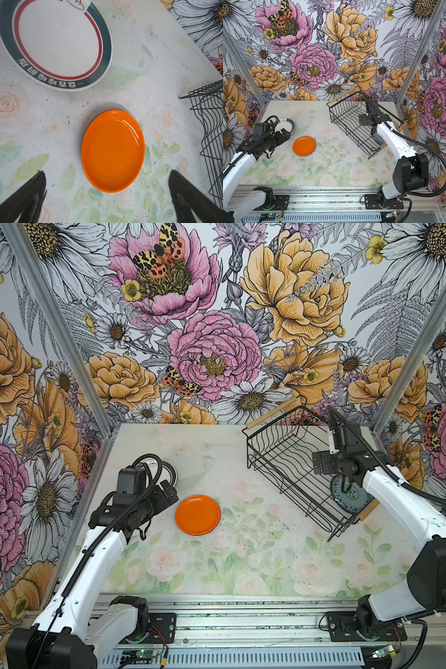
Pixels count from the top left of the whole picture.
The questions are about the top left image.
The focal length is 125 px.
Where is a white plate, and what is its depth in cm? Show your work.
Location: (54, 42)
Opposite edges: (3, 45), (111, 45)
Apparent size = 111 - 3 = 108 px
Real size ≈ 17.5 cm
Depth = focal length * real size / apparent size = 125 * 17.5 / 108 = 20.3 cm
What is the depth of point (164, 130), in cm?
36.0
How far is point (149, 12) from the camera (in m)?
0.381
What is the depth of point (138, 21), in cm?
35.4
